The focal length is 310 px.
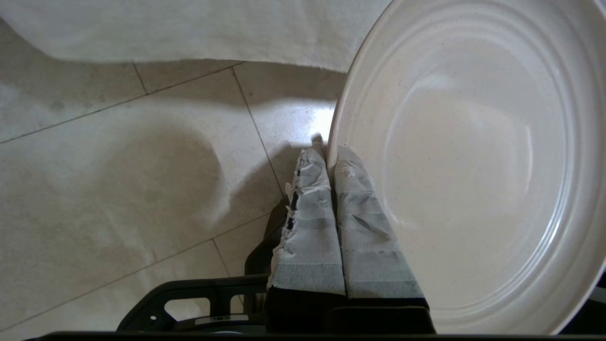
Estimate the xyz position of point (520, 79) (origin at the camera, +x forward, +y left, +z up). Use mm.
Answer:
(166, -117, 51)

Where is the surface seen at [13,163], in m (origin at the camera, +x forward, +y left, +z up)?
(0.570, 0.546, 0.020)

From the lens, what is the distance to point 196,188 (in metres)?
0.657

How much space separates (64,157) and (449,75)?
693 mm

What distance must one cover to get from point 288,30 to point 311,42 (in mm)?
33

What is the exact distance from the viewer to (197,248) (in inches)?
26.33

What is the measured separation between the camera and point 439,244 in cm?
17.2

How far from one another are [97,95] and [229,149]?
27.3cm

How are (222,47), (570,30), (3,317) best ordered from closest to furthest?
(570,30)
(222,47)
(3,317)

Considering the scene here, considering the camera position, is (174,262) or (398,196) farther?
(174,262)

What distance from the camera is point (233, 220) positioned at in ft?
2.242

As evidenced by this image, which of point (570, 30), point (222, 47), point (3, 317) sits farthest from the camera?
point (3, 317)

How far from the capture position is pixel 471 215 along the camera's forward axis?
0.175 m

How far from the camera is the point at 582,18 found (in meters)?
0.153

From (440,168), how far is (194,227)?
0.598 metres

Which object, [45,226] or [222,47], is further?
[45,226]

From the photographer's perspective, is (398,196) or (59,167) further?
(59,167)

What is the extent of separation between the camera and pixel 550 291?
17.5 centimetres

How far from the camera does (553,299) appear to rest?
17.2 cm

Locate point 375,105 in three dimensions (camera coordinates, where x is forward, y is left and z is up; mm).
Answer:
(144, -33, 32)

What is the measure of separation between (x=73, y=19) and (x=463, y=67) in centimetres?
33.0

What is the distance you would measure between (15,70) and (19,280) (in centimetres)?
39.7

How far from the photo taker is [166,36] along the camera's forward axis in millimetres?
313
